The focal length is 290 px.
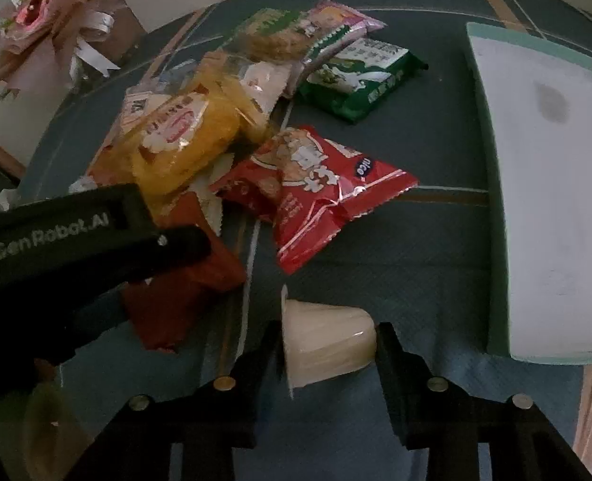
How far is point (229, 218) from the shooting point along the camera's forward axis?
7.33 inches

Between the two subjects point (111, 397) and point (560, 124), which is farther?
point (111, 397)

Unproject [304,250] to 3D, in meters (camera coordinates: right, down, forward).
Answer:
(0.004, 0.004, 0.124)

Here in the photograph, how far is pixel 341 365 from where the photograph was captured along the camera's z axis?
4.14 inches

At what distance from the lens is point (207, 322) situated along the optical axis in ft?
0.55

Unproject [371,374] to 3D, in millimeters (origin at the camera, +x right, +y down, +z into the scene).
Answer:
(36, 66, 128)

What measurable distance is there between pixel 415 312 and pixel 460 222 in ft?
0.18

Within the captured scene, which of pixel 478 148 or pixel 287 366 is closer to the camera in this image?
pixel 287 366

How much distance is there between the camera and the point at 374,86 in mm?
162

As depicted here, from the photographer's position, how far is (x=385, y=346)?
9.3 cm

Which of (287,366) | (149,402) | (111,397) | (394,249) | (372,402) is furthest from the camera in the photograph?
(111,397)

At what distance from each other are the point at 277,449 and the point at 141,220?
13.3cm

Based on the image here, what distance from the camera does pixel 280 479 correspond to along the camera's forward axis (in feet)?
0.40

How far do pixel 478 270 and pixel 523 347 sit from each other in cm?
4.9

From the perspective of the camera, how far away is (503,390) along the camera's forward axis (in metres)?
0.10

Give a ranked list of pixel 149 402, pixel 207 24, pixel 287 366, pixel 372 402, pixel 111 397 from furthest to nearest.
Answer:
pixel 207 24
pixel 111 397
pixel 372 402
pixel 287 366
pixel 149 402

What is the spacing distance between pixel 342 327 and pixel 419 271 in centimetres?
5.7

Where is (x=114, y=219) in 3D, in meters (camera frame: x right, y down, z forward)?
(-0.070, -0.008, 0.095)

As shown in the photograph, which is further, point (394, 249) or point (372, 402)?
point (394, 249)

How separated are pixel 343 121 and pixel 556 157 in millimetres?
149

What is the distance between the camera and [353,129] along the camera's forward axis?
0.588 feet

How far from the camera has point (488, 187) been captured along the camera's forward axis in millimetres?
138

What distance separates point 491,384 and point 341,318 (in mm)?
88
